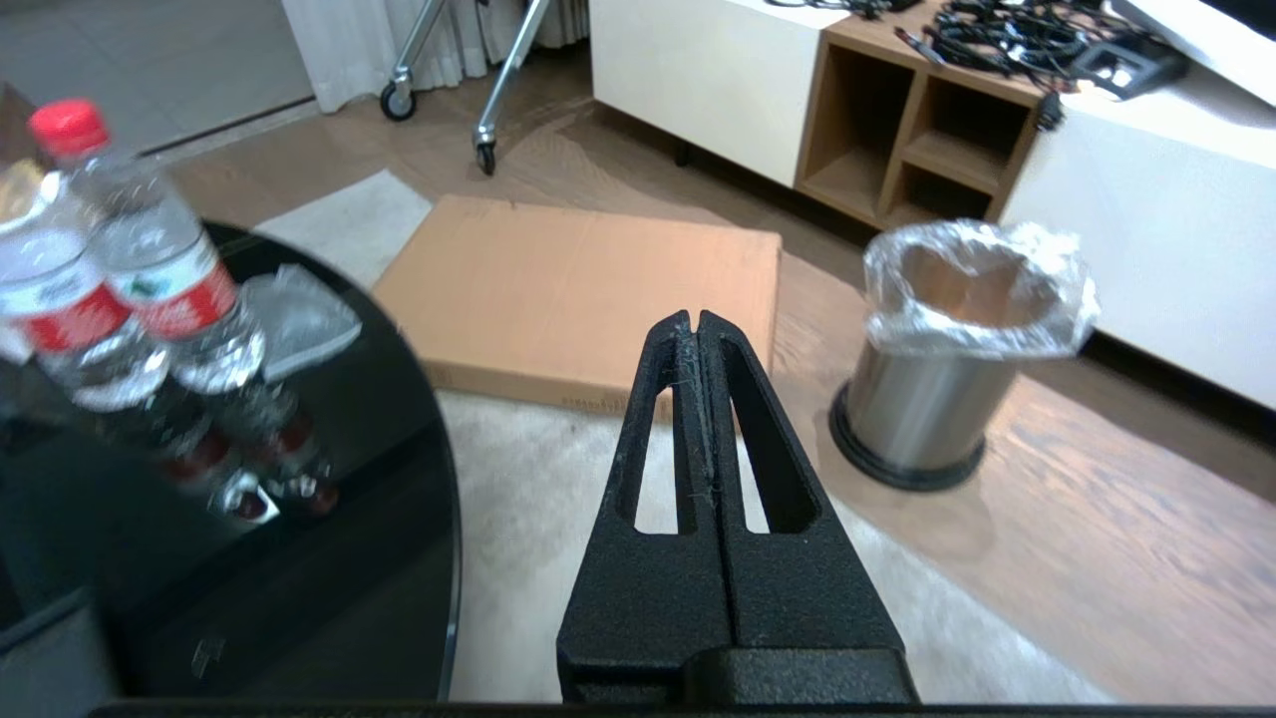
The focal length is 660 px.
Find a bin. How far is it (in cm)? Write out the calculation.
Pixel: (927, 400)
Edges: (936, 490), (995, 224)
Size in the image = √((995 - 936)² + (490 - 224)²) = 272 px
Actual size ≈ 37.4 cm
Depth = focal length · actual size / size in the image = 660 · 37.4 / 272 = 90.8 cm
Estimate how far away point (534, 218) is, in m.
1.303
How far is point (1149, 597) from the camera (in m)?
0.834
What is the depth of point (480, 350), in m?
1.048
